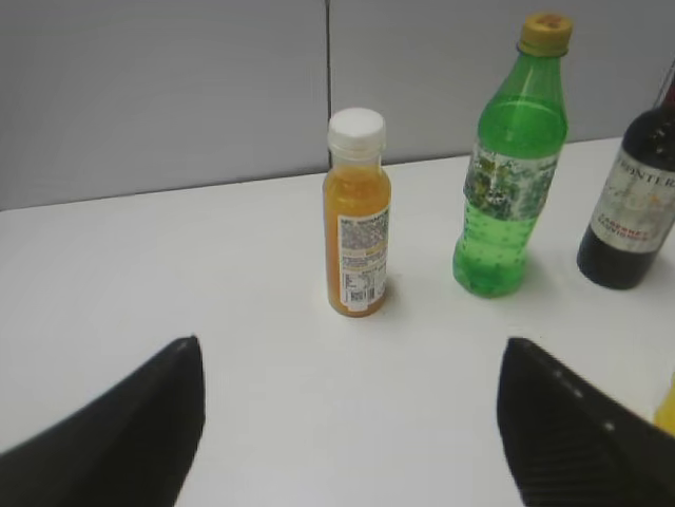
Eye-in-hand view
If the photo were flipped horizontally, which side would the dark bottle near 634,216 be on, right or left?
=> left
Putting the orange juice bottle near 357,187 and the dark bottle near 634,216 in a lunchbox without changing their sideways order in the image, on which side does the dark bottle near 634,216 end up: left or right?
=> right
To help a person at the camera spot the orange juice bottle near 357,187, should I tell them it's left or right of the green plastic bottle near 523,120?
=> left
